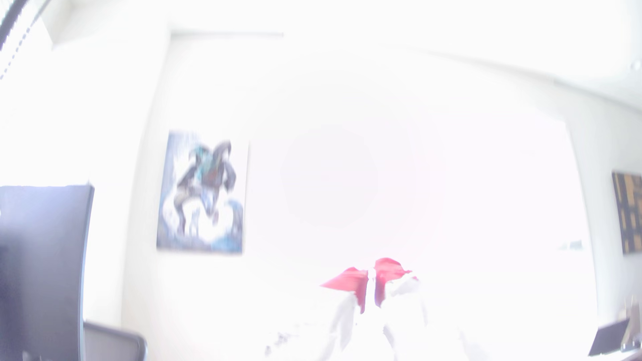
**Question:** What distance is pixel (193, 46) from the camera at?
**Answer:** It's about 1086 mm away.

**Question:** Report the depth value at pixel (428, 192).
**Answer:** Estimated at 1035 mm.

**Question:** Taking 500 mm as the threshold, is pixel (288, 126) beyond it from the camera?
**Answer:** yes

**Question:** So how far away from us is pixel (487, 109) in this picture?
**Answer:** Close to 1149 mm.

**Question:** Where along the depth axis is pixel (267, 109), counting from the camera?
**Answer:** Around 1044 mm.

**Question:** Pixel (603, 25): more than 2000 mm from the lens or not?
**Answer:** no

